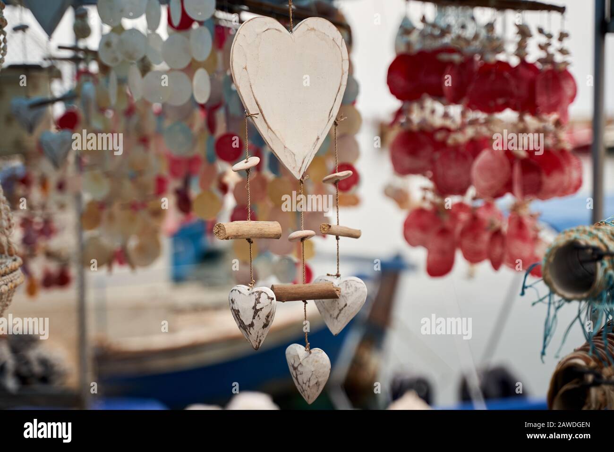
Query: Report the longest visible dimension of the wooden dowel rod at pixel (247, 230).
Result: 6.2 cm
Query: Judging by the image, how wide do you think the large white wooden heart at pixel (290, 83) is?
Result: 10.4 cm
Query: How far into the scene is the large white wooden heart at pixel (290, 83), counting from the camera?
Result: 86.3 cm
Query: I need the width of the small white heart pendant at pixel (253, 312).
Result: 3.9 cm
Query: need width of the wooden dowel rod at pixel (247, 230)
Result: 1.5 cm
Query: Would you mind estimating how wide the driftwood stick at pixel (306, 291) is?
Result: 1.4 cm
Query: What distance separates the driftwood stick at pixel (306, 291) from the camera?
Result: 84.6 cm
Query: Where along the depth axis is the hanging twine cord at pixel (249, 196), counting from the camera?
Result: 84.0 cm
